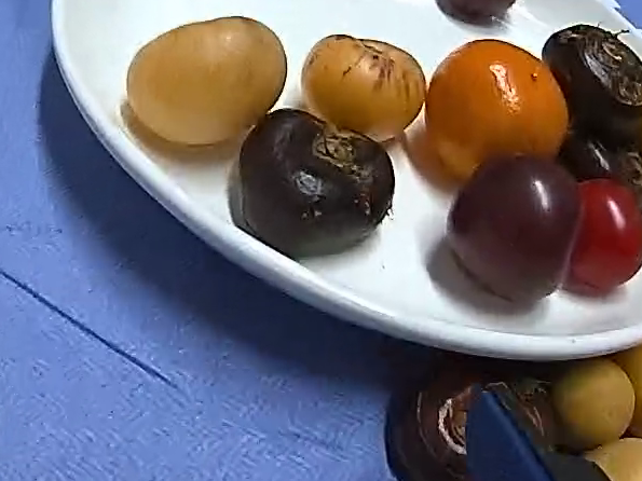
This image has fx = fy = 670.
Give your best guess for how wide the yellow potato-like fruit at (201, 83) is. No need to be exact.
4 cm
Can you tell how far the dark chestnut-like fruit at (315, 186) is from the camera?
A) 51 cm
B) 17 cm
C) 29 cm
B)
